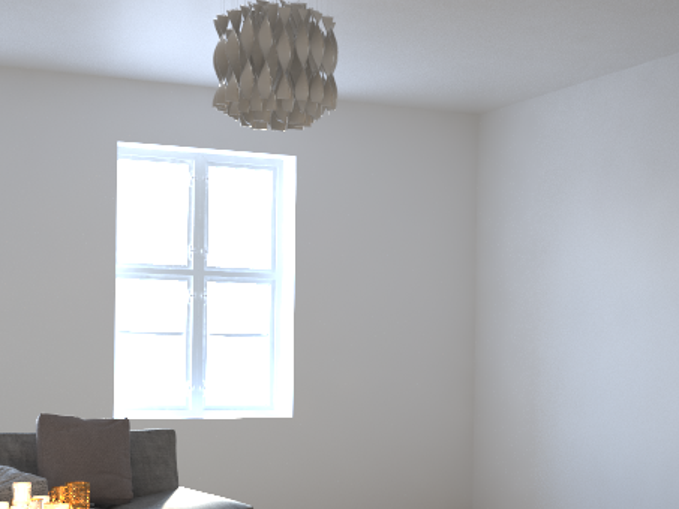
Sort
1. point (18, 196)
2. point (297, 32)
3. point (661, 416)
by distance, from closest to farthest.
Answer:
point (297, 32) → point (661, 416) → point (18, 196)

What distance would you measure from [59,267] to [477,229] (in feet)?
9.68

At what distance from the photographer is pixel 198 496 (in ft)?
17.9

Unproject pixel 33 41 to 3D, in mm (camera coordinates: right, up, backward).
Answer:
(-1670, 1161, -7325)

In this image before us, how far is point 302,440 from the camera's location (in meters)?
8.64

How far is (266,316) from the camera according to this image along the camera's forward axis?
8.86 metres

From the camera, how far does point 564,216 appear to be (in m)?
8.36

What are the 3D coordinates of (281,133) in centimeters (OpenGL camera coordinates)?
(-38, 78, -872)

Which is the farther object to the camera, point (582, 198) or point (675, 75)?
point (582, 198)

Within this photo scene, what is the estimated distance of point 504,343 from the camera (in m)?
8.90

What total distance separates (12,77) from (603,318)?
3.80 metres

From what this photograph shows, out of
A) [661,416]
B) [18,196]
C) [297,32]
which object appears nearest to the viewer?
[297,32]

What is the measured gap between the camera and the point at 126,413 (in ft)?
27.4

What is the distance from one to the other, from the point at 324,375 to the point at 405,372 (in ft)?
1.98

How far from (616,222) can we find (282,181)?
2280mm

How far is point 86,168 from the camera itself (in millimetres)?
8143

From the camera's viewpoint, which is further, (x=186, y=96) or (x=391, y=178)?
(x=391, y=178)

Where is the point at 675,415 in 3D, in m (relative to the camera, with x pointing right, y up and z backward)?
(1.84, -0.89, -7.30)

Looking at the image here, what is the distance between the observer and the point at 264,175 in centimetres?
892

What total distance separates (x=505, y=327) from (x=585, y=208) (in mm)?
1116

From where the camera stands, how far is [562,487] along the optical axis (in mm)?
8204

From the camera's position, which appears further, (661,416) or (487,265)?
(487,265)

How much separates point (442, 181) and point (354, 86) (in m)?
1.14
